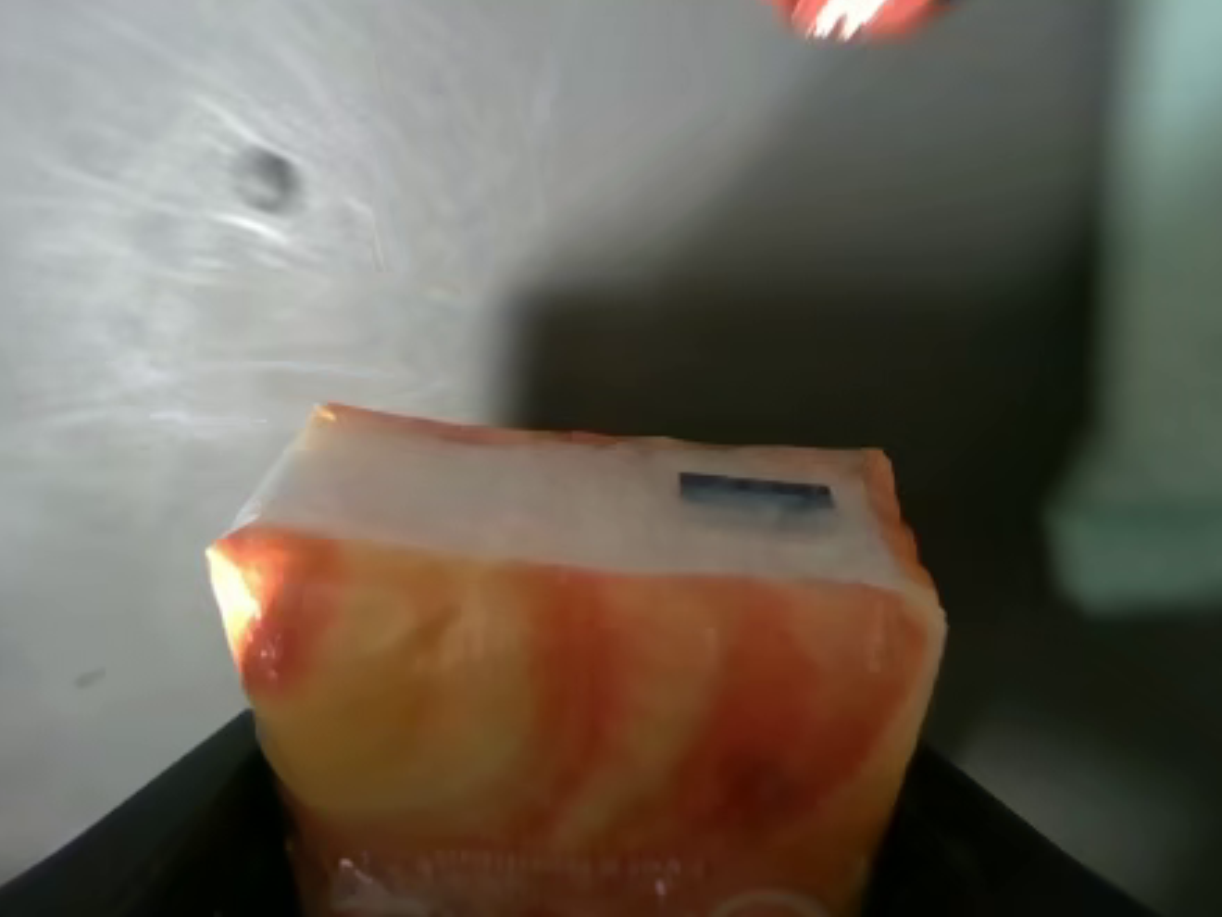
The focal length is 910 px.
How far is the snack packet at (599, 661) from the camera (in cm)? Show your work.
Actual span ≈ 5.1 cm
Endpoints: (237, 661), (937, 661)
Apparent span = 937 − 237 = 700 px
Distance from the camera = focal length × actual span ÷ apparent span = 910 × 5.1 ÷ 700 = 6.6 cm
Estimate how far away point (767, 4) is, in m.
0.086
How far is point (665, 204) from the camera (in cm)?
9.5
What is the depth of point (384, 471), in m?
0.076
